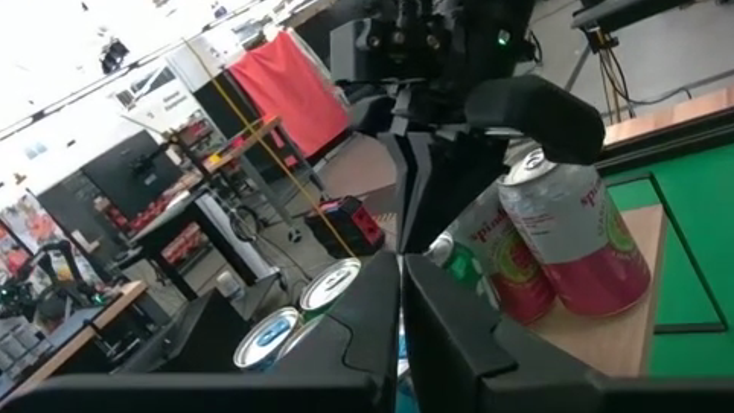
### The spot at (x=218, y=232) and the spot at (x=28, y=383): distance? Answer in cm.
approximately 150.7 cm

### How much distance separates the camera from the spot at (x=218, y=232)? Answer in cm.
approximately 345.3 cm

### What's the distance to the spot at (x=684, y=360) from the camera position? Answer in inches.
approximately 18.1 in

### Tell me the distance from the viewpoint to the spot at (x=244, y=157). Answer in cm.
approximately 381.1 cm

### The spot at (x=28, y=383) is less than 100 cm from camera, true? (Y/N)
N

